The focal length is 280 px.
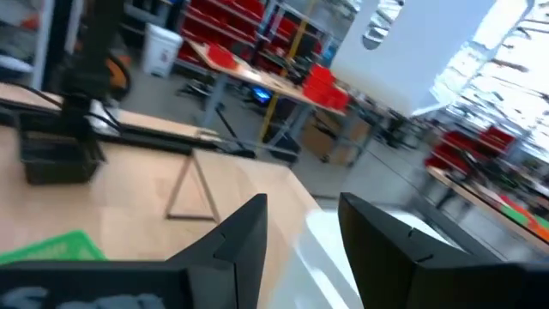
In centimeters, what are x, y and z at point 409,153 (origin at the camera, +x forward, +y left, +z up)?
(450.5, -217.9, 4.4)

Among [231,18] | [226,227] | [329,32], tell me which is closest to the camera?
[226,227]

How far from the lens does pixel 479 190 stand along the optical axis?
2456 mm

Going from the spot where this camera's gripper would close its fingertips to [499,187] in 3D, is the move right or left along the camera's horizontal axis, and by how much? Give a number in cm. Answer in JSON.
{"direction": "right", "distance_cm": 225.2}

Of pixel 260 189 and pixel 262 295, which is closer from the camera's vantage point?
pixel 262 295

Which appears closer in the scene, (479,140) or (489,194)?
(489,194)

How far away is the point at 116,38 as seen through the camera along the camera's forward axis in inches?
19.18

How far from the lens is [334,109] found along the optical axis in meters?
3.081

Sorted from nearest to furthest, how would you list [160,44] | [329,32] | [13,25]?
[13,25], [160,44], [329,32]

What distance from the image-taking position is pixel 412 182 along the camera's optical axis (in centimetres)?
441.2

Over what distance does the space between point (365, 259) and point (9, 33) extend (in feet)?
9.999

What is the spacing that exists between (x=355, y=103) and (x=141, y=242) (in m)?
3.664

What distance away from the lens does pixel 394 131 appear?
181.20 inches

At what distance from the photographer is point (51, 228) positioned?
14.84 inches

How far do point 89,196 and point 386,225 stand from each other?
0.509m

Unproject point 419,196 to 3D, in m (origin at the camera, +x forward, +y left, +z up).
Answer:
(2.687, -1.393, -0.400)

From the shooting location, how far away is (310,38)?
13.003 ft

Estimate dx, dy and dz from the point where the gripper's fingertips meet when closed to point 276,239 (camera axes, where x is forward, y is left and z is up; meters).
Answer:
(0.224, 0.010, -0.082)

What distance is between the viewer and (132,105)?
2.611 metres

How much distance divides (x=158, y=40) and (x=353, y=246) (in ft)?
12.430

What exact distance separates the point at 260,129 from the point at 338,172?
123.9 centimetres

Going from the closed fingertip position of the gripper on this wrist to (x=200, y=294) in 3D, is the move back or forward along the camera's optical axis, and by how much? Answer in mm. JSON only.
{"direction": "back", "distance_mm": 70}

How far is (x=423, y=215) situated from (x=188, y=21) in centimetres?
355.3

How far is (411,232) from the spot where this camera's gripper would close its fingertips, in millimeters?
45

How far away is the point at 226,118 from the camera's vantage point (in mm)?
3346

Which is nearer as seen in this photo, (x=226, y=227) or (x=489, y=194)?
(x=226, y=227)

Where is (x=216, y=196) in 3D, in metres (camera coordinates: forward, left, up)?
(0.357, 0.076, -0.053)
